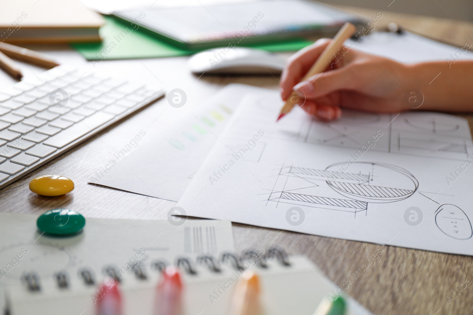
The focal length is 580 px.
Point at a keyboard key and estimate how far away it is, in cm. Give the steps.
Location: (79, 129)
Endpoints: (43, 143), (111, 114)
Apparent size = sqrt((111 - 43)^2 + (143 - 114)^2) = 74 px
Actual size: about 6.3 cm
Depth = focal length * actual size / apparent size = 580 * 6.3 / 74 = 49.4 cm
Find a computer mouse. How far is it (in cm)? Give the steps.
Location: (236, 61)
Endpoints: (189, 60), (284, 62)
Apparent size = sqrt((284 - 189)^2 + (62 - 60)^2) = 95 px
Actual size: about 11.1 cm
Depth = focal length * actual size / apparent size = 580 * 11.1 / 95 = 67.8 cm
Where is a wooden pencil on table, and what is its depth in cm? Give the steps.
Location: (322, 61)
Endpoints: (277, 119), (352, 24)
Apparent size = sqrt((352 - 277)^2 + (119 - 24)^2) = 121 px
Actual size: about 12.1 cm
Depth = focal length * actual size / apparent size = 580 * 12.1 / 121 = 58.0 cm
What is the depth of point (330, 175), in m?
0.466
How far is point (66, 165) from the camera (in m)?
0.459
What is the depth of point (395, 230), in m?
0.410
